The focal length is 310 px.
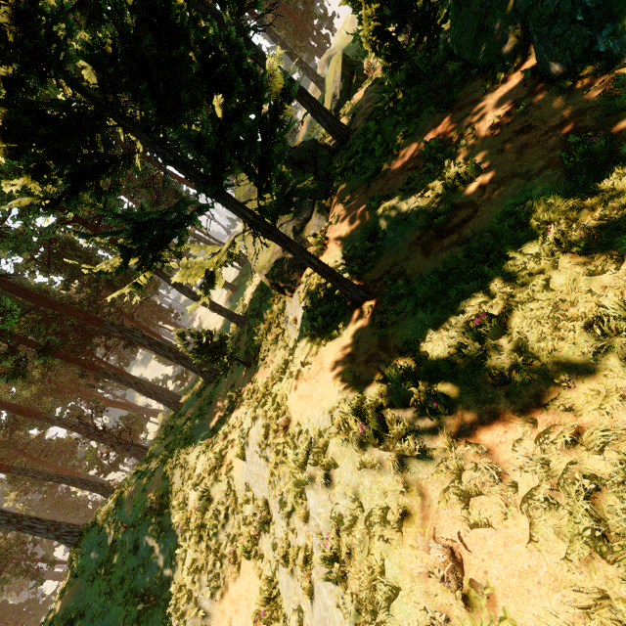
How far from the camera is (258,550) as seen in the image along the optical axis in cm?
791

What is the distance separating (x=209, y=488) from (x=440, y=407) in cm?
935

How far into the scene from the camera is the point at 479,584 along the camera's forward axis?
8.43ft

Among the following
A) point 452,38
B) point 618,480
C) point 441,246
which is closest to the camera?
point 618,480

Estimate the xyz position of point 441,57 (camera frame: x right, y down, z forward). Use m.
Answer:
(3.70, -7.35, 8.99)

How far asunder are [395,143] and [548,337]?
7.35 metres

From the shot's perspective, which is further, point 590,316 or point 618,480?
point 590,316

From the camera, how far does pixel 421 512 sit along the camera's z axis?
3.23m

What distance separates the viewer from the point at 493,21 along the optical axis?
690cm

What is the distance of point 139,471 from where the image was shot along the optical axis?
16.5 metres

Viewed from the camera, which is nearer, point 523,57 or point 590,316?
point 590,316

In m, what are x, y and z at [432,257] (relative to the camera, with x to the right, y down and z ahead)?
(2.30, -1.06, 6.00)

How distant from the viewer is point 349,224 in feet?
28.1

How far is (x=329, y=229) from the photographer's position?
9391mm

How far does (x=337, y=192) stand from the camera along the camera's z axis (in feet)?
34.0

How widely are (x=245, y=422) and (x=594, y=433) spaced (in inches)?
331

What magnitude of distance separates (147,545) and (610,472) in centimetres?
1619

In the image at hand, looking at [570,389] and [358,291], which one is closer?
[570,389]

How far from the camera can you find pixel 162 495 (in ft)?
44.4

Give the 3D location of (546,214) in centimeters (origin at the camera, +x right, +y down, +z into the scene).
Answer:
(316, -133, 424)

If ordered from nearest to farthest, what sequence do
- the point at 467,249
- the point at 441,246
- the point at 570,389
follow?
the point at 570,389 → the point at 467,249 → the point at 441,246

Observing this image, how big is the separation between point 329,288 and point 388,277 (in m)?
1.82

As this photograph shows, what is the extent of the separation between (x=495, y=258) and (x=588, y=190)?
1.27 meters
